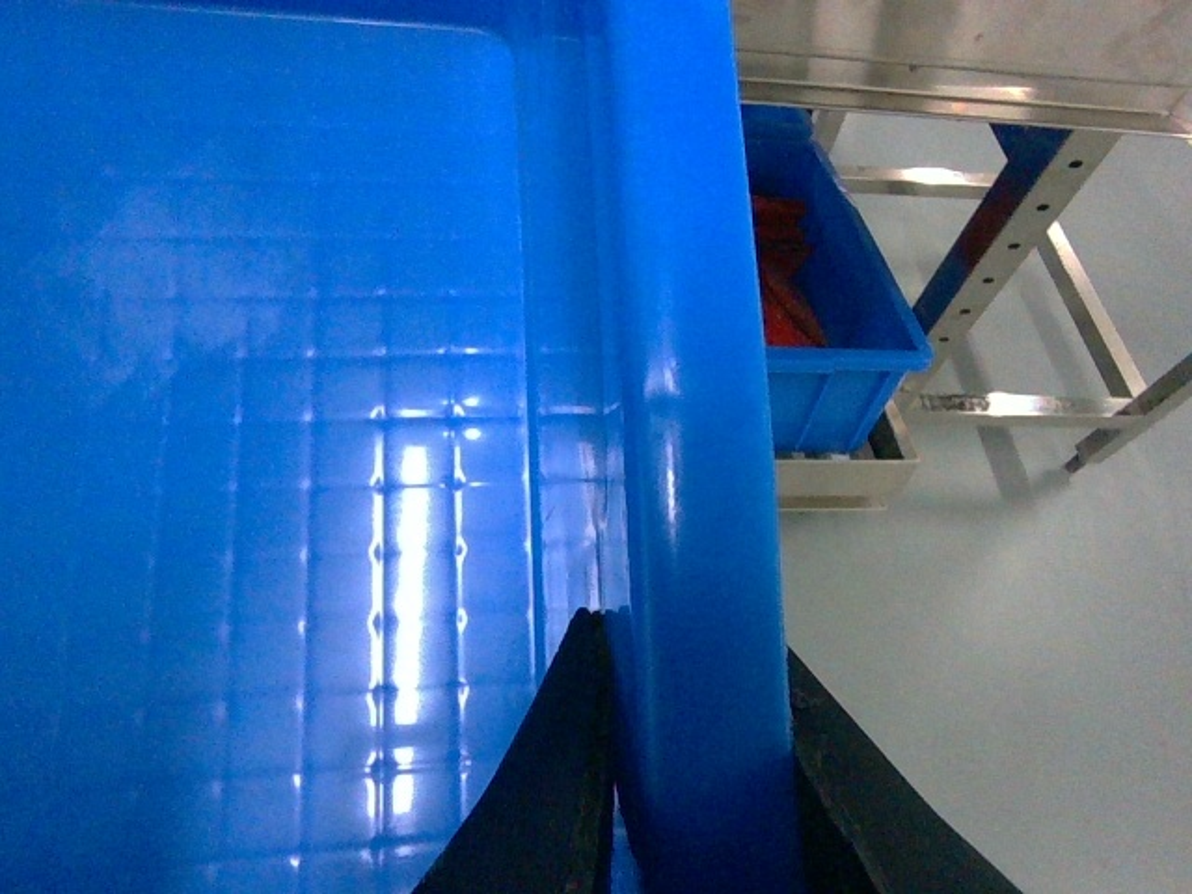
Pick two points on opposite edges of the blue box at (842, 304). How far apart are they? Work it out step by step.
True size ≈ 39.3 cm
Edge pixels: (829, 162), (857, 448)
Apparent size = √((857 − 829)² + (448 − 162)²) = 287 px
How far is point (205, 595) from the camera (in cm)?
21.8
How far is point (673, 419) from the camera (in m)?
0.076
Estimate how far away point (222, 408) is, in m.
0.231
